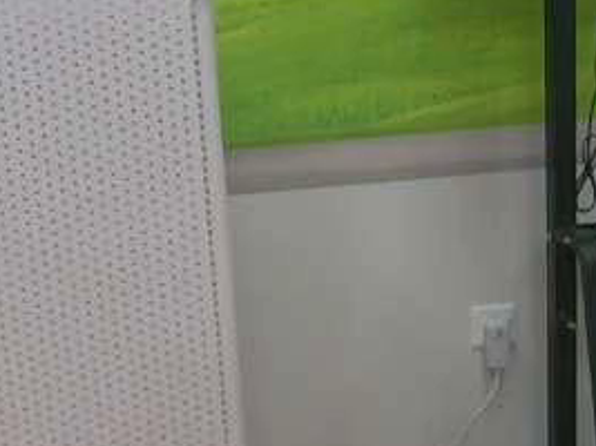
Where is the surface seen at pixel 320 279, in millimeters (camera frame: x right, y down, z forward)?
(41, 113, 1725)

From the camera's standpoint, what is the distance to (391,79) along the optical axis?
5.579ft

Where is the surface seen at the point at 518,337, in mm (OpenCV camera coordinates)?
(432, 230, 1773)

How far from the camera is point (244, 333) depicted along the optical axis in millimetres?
1715

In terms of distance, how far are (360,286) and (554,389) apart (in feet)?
1.325

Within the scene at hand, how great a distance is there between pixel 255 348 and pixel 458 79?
63.9cm

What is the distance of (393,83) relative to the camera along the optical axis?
1.701 m

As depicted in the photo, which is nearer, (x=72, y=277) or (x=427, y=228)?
(x=72, y=277)

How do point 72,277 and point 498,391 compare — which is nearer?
point 72,277

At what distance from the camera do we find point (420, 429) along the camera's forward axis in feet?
5.821

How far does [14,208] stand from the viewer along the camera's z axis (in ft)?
3.737

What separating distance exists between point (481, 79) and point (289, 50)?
14.28 inches

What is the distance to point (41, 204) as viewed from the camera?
1143 millimetres

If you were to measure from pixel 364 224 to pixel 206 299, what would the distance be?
0.604m

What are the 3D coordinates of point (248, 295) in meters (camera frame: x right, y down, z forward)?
(-0.097, 0.142, 1.702)

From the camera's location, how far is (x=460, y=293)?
1755mm

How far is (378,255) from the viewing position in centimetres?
173.1

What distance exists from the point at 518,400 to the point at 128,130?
103.7 centimetres

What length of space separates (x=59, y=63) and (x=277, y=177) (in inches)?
25.10

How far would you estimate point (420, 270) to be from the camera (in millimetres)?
1742
